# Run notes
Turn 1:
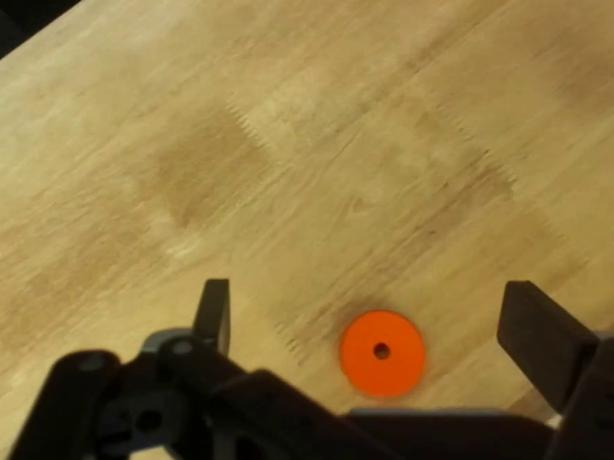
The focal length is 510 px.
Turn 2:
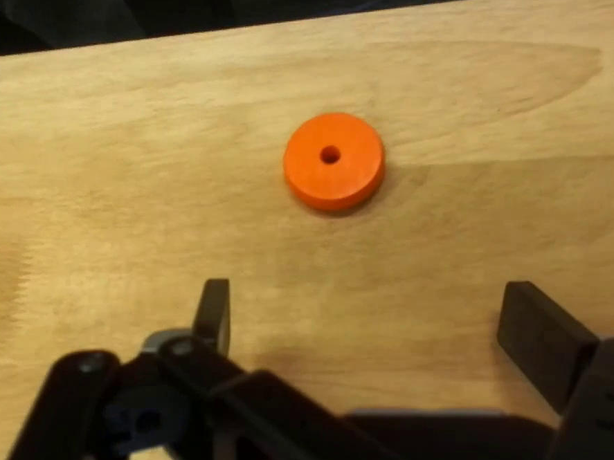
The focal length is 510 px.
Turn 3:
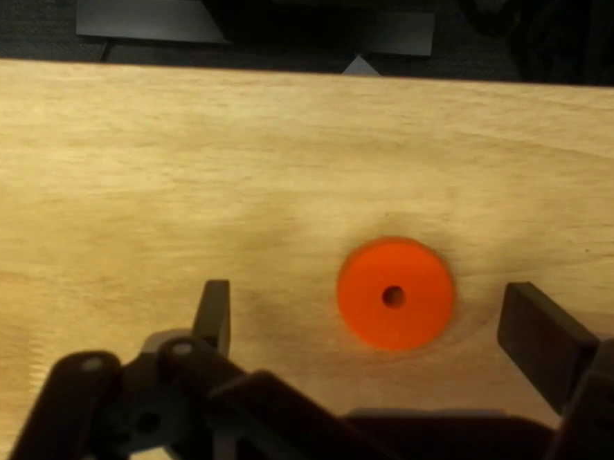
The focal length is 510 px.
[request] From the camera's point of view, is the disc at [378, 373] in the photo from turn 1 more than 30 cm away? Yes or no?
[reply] No
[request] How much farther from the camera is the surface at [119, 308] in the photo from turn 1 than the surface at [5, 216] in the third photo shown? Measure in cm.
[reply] 6.1
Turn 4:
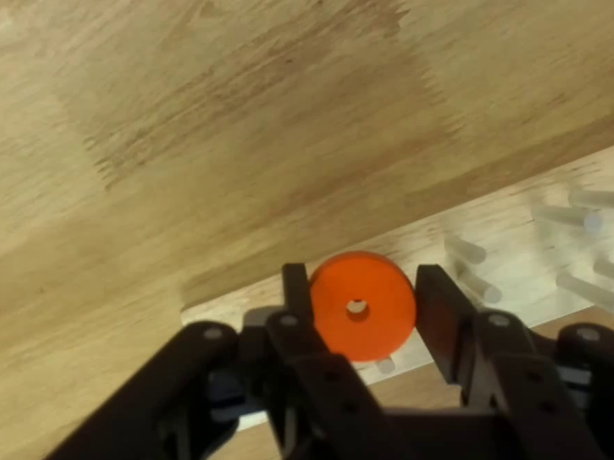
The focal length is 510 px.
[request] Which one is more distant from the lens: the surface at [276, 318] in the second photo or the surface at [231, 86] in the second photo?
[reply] surface at [231, 86] in the second photo
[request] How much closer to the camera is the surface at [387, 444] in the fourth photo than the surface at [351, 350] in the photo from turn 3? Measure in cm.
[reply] 10.2
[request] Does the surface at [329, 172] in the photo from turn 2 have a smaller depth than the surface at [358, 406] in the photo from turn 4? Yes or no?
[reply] No
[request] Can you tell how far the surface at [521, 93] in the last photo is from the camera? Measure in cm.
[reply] 20.2
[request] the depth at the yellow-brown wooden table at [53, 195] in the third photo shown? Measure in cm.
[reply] 17.4
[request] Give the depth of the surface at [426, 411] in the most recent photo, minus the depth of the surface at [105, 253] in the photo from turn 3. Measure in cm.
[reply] -7.7
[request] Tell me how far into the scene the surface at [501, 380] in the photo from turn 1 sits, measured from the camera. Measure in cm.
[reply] 23.2
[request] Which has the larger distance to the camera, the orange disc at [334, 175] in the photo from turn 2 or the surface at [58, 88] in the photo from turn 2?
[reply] surface at [58, 88] in the photo from turn 2
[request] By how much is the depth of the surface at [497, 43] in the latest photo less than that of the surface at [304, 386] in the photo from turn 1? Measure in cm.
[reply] 3.1
